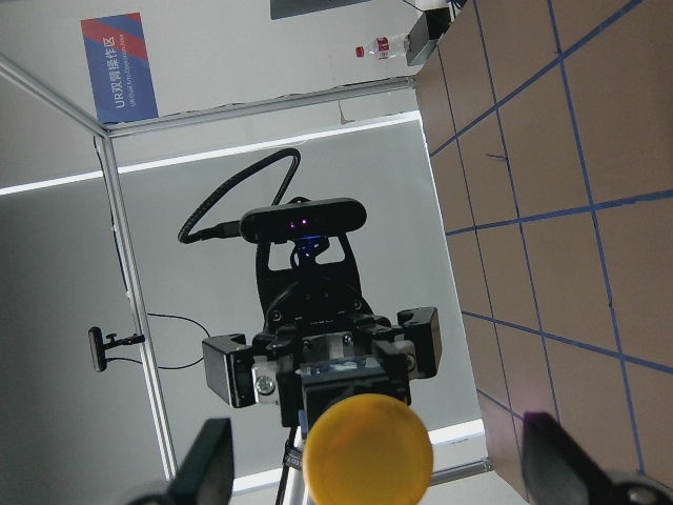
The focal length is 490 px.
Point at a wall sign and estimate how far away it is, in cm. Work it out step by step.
Pixel: (119, 65)
Edges: (90, 74), (148, 64)
Span in pixels = sqrt((148 - 90)^2 + (74 - 64)^2) = 59 px
Physical span ≈ 29.7 cm
Distance = focal length * physical span / span in pixels = 490 * 29.7 / 59 = 246.7 cm
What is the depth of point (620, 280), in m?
0.73
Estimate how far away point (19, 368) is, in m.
2.43
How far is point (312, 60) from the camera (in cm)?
256.6
